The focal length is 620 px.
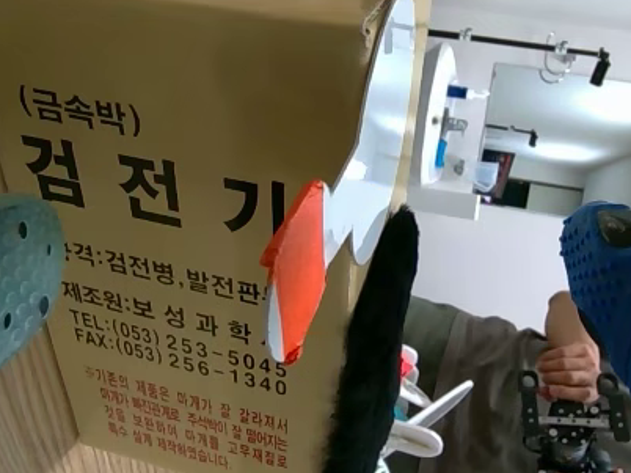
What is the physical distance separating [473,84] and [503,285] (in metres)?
0.860

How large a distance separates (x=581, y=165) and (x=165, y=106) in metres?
2.739

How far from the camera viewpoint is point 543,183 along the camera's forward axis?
261.7 centimetres

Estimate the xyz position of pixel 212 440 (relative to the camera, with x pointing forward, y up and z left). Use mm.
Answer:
(212, -68, 34)

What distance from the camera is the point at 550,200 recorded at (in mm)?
2606

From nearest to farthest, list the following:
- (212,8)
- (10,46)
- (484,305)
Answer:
(212,8)
(10,46)
(484,305)

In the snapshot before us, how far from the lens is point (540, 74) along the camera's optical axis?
251.9cm

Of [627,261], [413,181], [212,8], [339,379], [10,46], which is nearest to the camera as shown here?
[627,261]

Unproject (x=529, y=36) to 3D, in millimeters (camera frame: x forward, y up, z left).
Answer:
(2463, 837, -897)

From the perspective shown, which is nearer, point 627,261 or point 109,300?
point 627,261

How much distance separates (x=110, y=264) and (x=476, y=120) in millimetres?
2514

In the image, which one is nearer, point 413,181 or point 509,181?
point 413,181

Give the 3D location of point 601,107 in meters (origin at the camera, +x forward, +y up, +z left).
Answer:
(2.491, 0.548, -1.221)

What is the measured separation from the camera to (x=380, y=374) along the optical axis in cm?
18.6

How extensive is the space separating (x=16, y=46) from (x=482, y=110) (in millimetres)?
2544

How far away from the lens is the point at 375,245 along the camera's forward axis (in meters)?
0.172

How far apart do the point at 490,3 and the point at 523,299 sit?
1.215m

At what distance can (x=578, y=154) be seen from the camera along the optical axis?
258.8 centimetres

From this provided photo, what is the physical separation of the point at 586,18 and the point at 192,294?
257.9cm

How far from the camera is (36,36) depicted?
0.142 metres

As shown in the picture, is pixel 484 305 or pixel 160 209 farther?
pixel 484 305

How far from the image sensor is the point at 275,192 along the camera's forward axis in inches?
5.71

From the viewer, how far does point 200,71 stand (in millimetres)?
133
